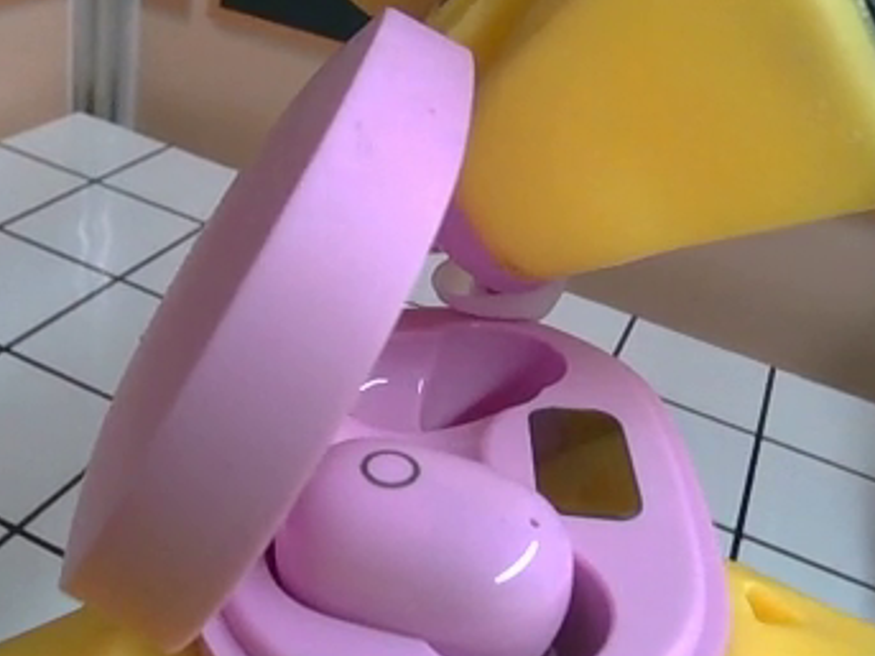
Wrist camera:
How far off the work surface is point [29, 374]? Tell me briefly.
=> Measured up from the work surface, point [29, 374] is at 0.00 meters.
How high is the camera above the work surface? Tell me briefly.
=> The lens's height over the work surface is 0.35 meters.
